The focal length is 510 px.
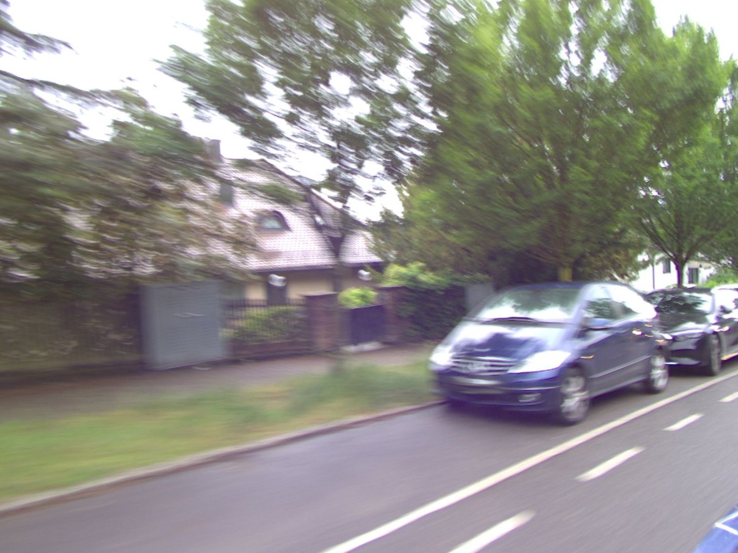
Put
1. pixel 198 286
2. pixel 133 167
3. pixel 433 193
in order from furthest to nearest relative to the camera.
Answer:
1. pixel 433 193
2. pixel 198 286
3. pixel 133 167

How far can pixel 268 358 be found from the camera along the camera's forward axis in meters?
10.2

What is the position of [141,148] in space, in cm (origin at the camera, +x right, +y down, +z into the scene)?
(-270, -147, 579)

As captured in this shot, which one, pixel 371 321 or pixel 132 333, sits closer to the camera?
pixel 132 333

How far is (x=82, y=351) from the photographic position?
26.0ft

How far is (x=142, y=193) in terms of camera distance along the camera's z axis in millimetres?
8136

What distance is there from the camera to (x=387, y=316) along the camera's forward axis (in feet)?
41.7

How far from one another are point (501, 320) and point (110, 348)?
20.6 ft

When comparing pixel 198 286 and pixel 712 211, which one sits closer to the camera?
pixel 198 286

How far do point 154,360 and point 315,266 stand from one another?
32.8ft

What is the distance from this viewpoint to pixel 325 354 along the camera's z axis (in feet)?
36.0

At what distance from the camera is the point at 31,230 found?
7928mm

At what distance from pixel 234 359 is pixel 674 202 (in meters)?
13.3

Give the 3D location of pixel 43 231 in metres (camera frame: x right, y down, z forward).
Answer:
(-5.25, -0.69, 7.73)

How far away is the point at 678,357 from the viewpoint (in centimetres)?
890

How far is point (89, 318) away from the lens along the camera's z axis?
8.08m

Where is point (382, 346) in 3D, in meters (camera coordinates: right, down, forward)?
(0.31, 1.64, 12.38)

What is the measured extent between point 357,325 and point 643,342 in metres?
6.25

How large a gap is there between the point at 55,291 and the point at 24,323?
89 centimetres

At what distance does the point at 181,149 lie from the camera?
593 centimetres

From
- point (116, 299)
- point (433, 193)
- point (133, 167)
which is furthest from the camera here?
point (433, 193)

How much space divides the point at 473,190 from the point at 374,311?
397cm
